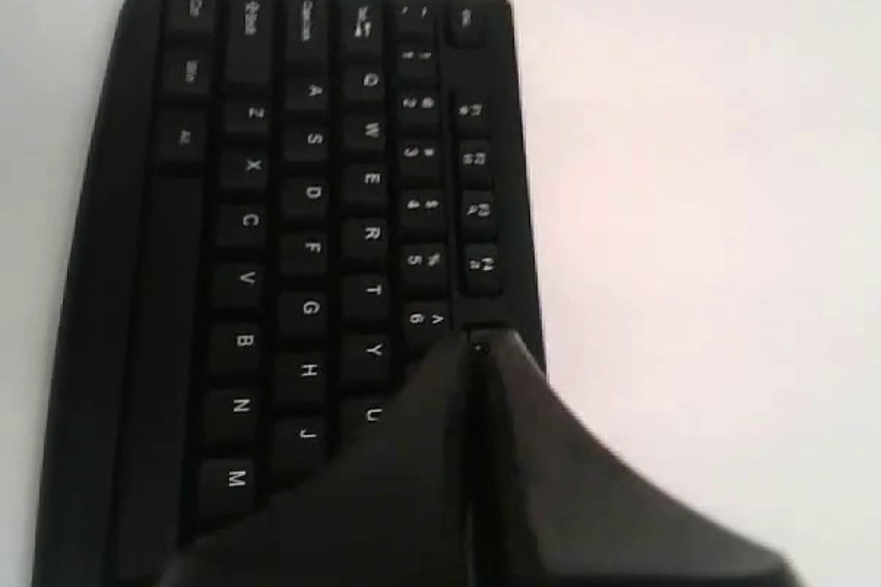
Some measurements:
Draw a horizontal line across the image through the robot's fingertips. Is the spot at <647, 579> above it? No.
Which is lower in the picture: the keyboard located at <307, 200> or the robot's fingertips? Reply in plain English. In the picture, the robot's fingertips appear lower than the keyboard located at <307, 200>.
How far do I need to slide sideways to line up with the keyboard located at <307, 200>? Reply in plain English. Approximately 2.0in to the left.
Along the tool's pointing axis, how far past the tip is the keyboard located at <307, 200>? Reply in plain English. About 4.7in along the axis.
